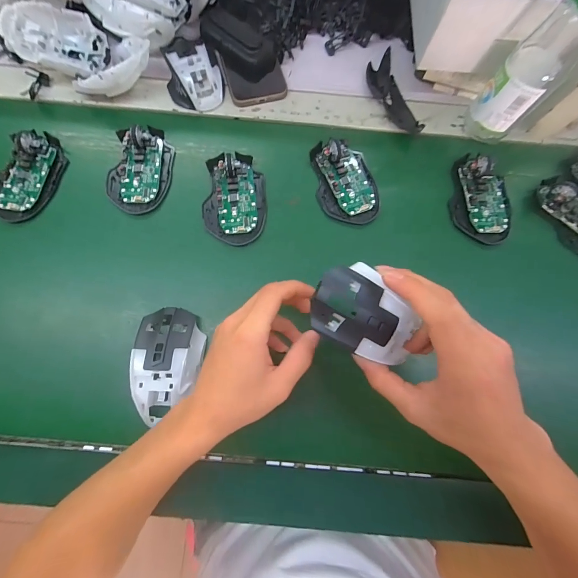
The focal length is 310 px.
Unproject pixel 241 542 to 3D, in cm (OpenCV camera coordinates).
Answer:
(-5.8, 29.5, 38.6)

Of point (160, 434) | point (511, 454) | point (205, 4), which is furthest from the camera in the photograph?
point (205, 4)

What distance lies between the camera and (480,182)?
387 mm

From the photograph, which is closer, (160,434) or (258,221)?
(160,434)

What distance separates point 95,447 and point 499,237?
0.501 m

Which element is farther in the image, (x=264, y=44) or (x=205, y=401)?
(x=264, y=44)

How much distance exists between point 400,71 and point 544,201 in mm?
258

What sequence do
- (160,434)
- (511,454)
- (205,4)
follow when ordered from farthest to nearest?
(205,4) > (160,434) > (511,454)

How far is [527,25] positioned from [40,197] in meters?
0.578

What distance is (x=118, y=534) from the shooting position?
0.259 m

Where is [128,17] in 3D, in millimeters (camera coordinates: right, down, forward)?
(-198, -334, 352)

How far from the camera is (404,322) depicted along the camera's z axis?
9.69 inches

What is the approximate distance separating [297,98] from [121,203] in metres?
0.271

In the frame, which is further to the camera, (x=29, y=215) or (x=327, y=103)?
(x=327, y=103)

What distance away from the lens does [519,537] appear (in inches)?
11.46

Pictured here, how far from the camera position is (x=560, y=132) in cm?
41.9

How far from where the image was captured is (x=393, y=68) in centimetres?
43.1

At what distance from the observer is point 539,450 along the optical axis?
0.752 feet

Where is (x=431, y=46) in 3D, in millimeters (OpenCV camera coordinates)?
(163, -280, 346)

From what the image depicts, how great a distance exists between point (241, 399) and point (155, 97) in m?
0.407

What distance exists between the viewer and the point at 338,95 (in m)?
0.419

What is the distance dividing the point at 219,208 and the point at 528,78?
378 millimetres

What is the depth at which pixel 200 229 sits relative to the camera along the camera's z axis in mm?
360
